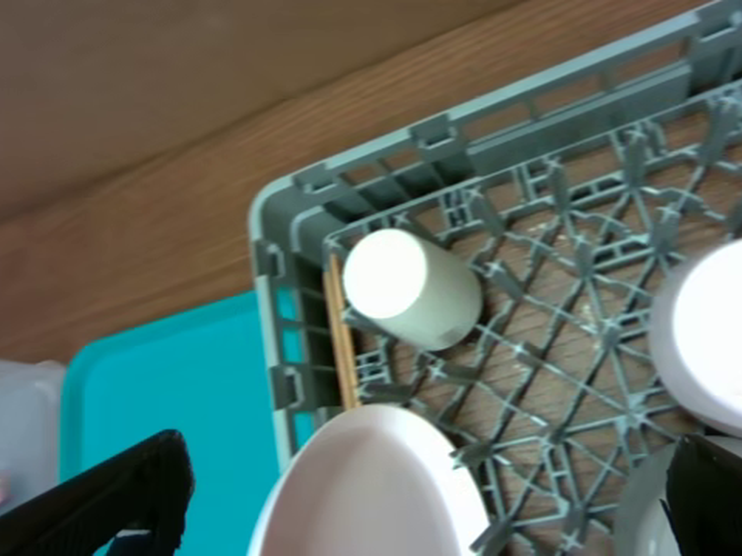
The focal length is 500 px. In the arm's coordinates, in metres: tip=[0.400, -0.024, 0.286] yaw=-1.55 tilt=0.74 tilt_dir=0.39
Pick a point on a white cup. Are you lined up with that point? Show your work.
White cup: pixel (411, 284)
Going straight down, the gripper lands at: (552, 420)
Offset right in the picture ≈ -0.069 m
Offset up in the picture ≈ 0.079 m
Picture right, in the arm's axes = (cos(yaw), sin(yaw)) = (cos(-1.55), sin(-1.55)) = (0.021, -1.000)
Picture up, in the arm's axes = (-sin(yaw), cos(yaw)) = (1.000, 0.021)
Move = offset right × picture right + offset up × picture up = -0.069 × (0.021, -1.000) + 0.079 × (1.000, 0.021) = (0.078, 0.071) m
New position = tip + move = (0.400, -0.024) + (0.078, 0.071) = (0.478, 0.047) m
Length of the move = √(0.078² + 0.071²) = 0.105 m
Lined up (within 0.02 m)? 0.105 ≥ 0.02, so no
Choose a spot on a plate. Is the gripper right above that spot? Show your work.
Plate: pixel (374, 496)
Going straight down, the gripper lands at: (552, 420)
Offset right in the picture ≈ -0.095 m
Offset up in the picture ≈ -0.042 m
Picture right, in the arm's axes = (cos(yaw), sin(yaw)) = (cos(-1.55), sin(-1.55)) = (0.021, -1.000)
Picture up, in the arm's axes = (-sin(yaw), cos(yaw)) = (1.000, 0.021)
Move = offset right × picture right + offset up × picture up = -0.095 × (0.021, -1.000) + (-0.042) × (1.000, 0.021) = (-0.044, 0.094) m
New position = tip + move = (0.400, -0.024) + (-0.044, 0.094) = (0.356, 0.070) m
Length of the move = √((-0.044)² + 0.094²) = 0.104 m
Lined up (within 0.02 m)? 0.104 ≥ 0.02, so no
